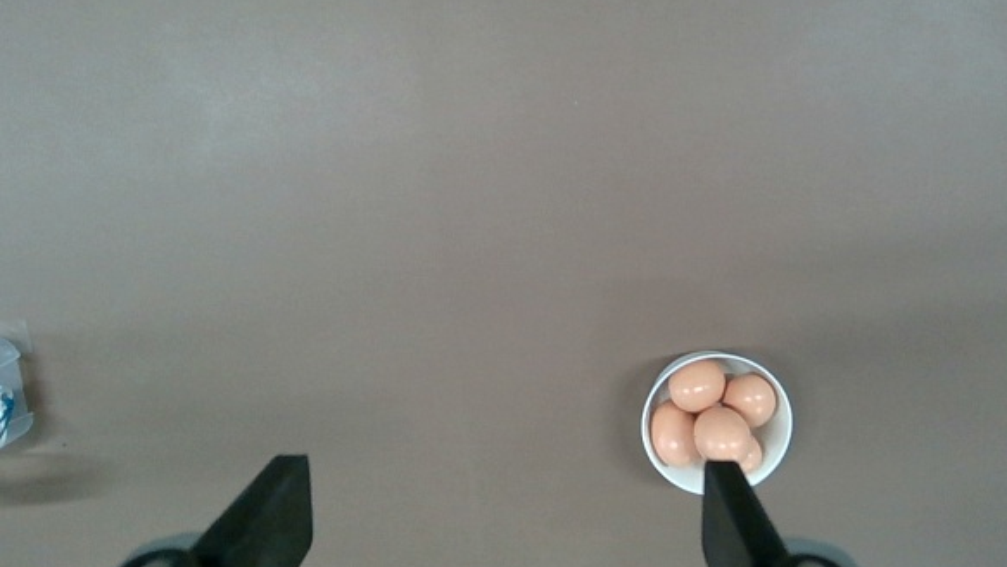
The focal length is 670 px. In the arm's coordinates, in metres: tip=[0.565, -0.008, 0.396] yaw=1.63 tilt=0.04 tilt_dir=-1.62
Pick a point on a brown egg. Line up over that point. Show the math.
Brown egg: pixel (696, 388)
Going straight down, the gripper lands at: (559, 249)
Gap right in the image ≈ 0.106 m
Gap up in the image ≈ -0.103 m
Image right, in the arm's axes = (cos(yaw), sin(yaw)) = (cos(1.63), sin(1.63)) = (-0.059, 0.998)
Image up, in the arm's axes = (-sin(yaw), cos(yaw)) = (-0.998, -0.059)
Move = gap right × image right + gap up × image up = 0.106 × (-0.059, 0.998) + (-0.103) × (-0.998, -0.059) = (0.097, 0.112) m
Goal = tip + move = (0.565, -0.008) + (0.097, 0.112) = (0.662, 0.104) m
Distance to move = √(0.097² + 0.112²) = 0.148 m
Already lined up (within 0.02 m)? 0.148 ≥ 0.02, so no
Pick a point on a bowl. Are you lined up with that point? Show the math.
Bowl: pixel (772, 434)
Going straight down, the gripper lands at: (559, 249)
Gap right in the image ≈ 0.171 m
Gap up in the image ≈ -0.148 m
Image right, in the arm's axes = (cos(yaw), sin(yaw)) = (cos(1.63), sin(1.63)) = (-0.059, 0.998)
Image up, in the arm's axes = (-sin(yaw), cos(yaw)) = (-0.998, -0.059)
Move = gap right × image right + gap up × image up = 0.171 × (-0.059, 0.998) + (-0.148) × (-0.998, -0.059) = (0.138, 0.179) m
Goal = tip + move = (0.565, -0.008) + (0.138, 0.179) = (0.703, 0.171) m
Distance to move = √(0.138² + 0.179²) = 0.226 m
Lined up (within 0.02 m)? 0.226 ≥ 0.02, so no
